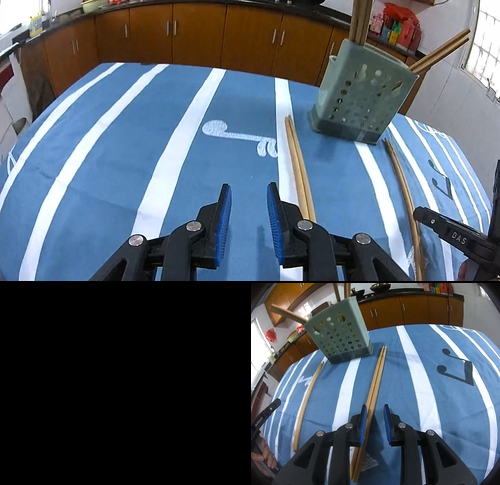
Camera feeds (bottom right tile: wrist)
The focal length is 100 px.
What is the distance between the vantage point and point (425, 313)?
0.930 m

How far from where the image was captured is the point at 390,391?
14.6cm

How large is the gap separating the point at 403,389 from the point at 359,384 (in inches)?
3.09

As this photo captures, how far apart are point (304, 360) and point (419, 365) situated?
0.493m

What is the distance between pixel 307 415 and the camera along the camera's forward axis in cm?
16.2

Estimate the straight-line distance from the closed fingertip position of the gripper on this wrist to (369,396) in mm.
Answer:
25

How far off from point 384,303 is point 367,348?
1167mm

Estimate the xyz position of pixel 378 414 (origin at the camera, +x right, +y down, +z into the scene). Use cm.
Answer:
(0.5, 4.1, 13.0)

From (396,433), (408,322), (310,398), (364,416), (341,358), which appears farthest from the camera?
(408,322)

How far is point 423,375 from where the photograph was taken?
0.481 feet

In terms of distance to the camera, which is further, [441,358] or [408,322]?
[408,322]

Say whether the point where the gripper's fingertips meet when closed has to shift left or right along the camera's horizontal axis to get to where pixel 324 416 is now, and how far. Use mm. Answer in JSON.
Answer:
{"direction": "left", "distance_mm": 95}

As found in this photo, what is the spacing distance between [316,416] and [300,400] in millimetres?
101

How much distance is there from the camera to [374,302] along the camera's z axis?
0.873 m

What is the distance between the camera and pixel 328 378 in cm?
21.5

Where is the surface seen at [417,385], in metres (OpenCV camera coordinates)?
(0.066, 0.002, 0.139)

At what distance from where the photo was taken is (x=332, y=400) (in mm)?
167

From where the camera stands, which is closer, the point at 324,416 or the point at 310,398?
the point at 324,416

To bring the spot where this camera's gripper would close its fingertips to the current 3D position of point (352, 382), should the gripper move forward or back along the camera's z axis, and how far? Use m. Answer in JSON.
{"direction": "forward", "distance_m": 0.053}

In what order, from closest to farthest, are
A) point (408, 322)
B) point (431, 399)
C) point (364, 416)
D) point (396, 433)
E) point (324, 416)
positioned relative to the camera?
1. point (396, 433)
2. point (364, 416)
3. point (431, 399)
4. point (324, 416)
5. point (408, 322)

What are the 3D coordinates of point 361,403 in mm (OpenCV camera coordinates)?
(-21, 30, 147)

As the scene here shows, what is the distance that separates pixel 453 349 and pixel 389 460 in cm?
25.9

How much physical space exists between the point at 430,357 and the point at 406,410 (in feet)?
0.405

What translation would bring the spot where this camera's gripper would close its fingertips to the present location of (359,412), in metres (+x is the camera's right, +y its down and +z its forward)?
(-0.024, 0.006, 0.009)

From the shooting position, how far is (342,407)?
15.3 centimetres

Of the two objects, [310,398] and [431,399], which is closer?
[431,399]

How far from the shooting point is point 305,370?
29.9 centimetres
